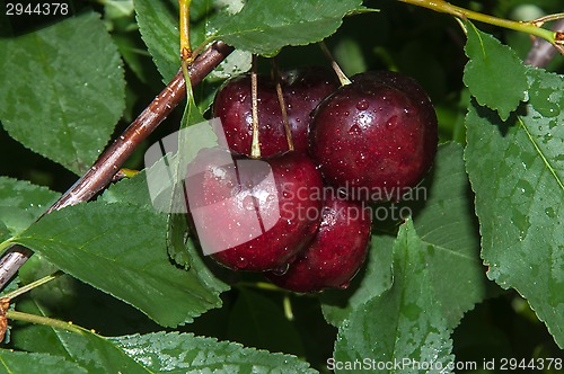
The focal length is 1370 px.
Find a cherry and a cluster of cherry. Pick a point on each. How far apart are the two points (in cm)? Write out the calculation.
Cherry: at (253, 207), depth ≈ 24.1 cm
Cluster of cherry: at (307, 171), depth ≈ 24.7 cm
Difference in the image plane ≈ 1.2 cm
Depth difference = 24.7 - 24.1 = 0.6 cm
Straight-line distance = √(difference in the image plane² + depth difference²) = √(1.2² + 0.6²) = 1.3 cm
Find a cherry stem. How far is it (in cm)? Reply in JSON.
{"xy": [255, 110], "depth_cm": 25.3}
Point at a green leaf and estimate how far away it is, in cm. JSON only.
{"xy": [123, 258], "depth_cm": 24.6}
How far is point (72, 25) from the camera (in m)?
0.304
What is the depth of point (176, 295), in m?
0.248
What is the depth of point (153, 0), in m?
0.274
